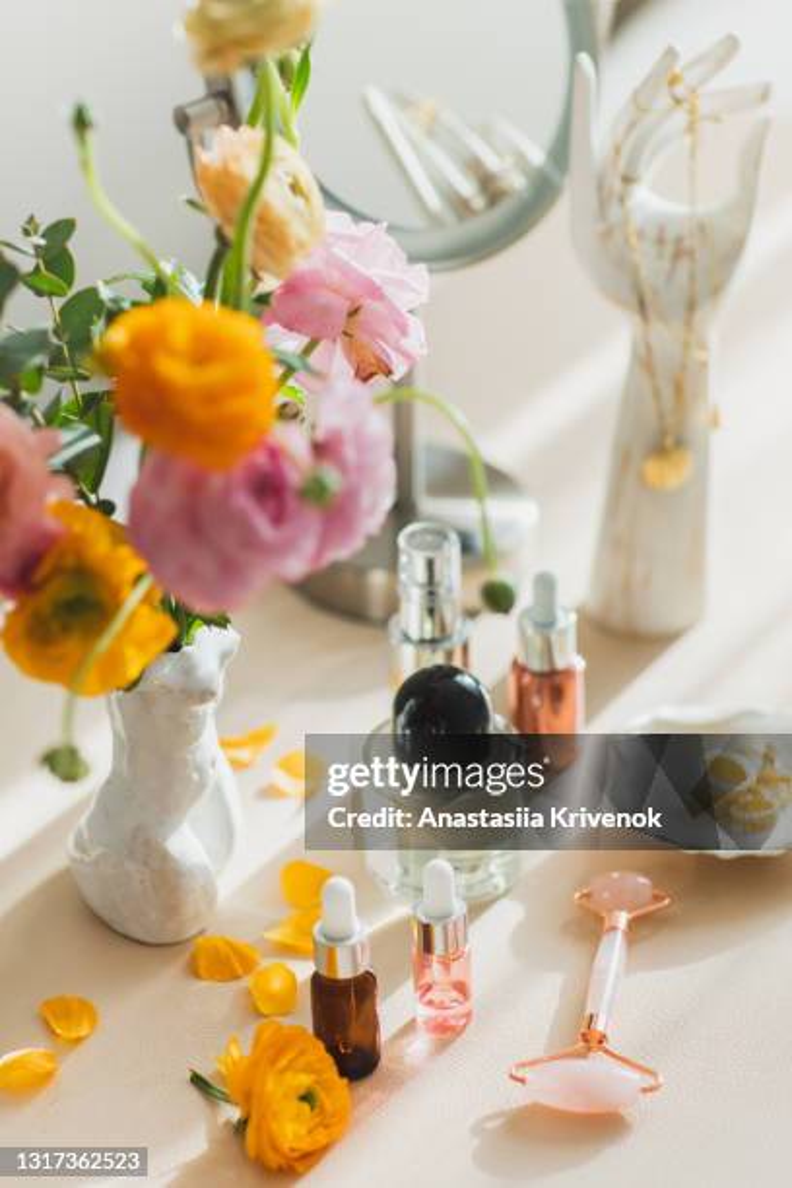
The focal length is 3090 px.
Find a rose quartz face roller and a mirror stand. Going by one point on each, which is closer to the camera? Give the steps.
Rose quartz face roller: at (593, 1053), depth ≈ 115.0 cm
Mirror stand: at (428, 501), depth ≈ 145.2 cm
Compare the depths: 115.0 < 145.2
Answer: rose quartz face roller
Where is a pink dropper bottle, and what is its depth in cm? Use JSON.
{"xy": [441, 954], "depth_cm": 115.9}
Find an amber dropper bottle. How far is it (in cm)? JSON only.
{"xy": [344, 985], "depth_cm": 114.3}
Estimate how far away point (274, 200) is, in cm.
97.9
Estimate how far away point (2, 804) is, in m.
1.292
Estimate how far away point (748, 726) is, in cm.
126.4
